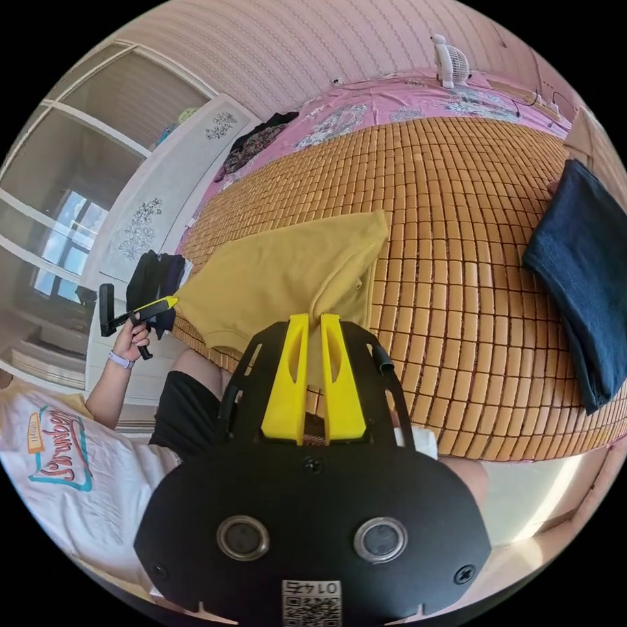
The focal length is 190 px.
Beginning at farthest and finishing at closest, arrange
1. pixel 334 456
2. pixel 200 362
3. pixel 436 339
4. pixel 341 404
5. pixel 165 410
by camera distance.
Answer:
pixel 200 362, pixel 165 410, pixel 436 339, pixel 341 404, pixel 334 456

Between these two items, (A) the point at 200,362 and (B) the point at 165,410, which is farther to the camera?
(A) the point at 200,362

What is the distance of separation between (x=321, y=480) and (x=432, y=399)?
0.708 feet

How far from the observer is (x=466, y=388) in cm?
17.2

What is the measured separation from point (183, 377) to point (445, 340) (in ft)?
1.82

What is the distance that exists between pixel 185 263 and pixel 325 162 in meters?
0.64

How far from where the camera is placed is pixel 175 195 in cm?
83.0

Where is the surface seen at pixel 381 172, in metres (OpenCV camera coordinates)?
(0.144, -0.301, 0.329)

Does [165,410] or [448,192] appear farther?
[165,410]

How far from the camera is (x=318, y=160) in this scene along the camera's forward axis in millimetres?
461

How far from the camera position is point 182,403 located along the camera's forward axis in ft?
1.16

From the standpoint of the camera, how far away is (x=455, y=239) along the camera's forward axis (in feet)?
0.73

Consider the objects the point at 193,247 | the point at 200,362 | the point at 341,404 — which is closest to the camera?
the point at 341,404

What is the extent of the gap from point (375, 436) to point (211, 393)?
0.49 m

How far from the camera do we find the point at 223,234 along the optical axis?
0.61 m

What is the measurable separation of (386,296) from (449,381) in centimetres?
14.0

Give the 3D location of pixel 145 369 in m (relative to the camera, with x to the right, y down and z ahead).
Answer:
(-1.104, 0.365, 0.942)

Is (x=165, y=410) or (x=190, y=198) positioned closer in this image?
(x=165, y=410)

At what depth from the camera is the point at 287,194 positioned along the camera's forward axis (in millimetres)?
474

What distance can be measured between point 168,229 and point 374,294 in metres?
1.18

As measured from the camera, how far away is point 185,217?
0.92 m

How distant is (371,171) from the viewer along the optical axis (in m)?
0.34

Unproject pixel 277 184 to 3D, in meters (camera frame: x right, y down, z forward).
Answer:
(-0.116, -0.408, 0.524)
